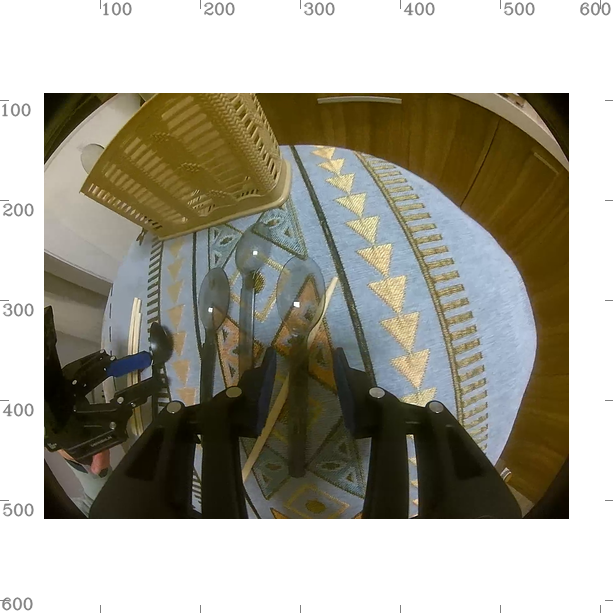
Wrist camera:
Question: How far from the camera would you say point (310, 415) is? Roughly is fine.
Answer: 13 cm

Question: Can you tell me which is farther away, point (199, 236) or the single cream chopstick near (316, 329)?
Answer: point (199, 236)

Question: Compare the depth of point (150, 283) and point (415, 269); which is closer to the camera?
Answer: point (415, 269)

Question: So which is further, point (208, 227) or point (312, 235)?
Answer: point (208, 227)

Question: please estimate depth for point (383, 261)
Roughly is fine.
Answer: 14 cm

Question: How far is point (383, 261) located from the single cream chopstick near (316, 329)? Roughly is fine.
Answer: 7 cm

